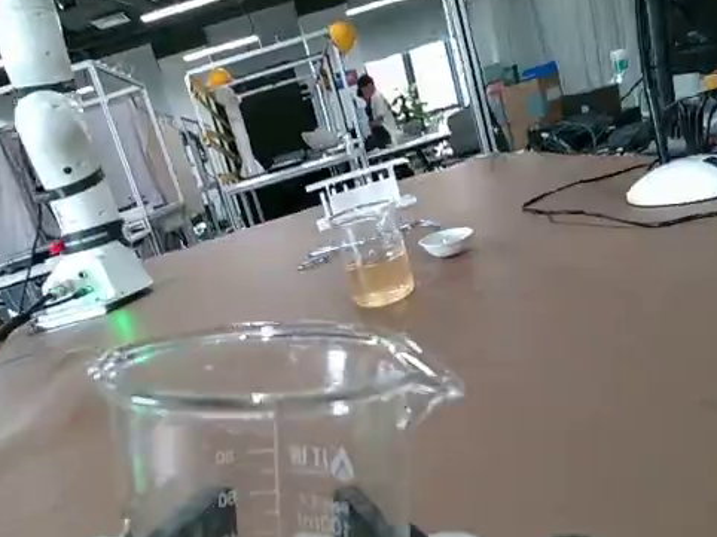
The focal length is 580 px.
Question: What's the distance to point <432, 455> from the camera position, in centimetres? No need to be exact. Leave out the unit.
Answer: 32

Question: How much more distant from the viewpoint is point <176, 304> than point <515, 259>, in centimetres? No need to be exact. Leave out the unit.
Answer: 28

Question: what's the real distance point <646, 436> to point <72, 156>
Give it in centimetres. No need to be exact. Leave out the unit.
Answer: 100

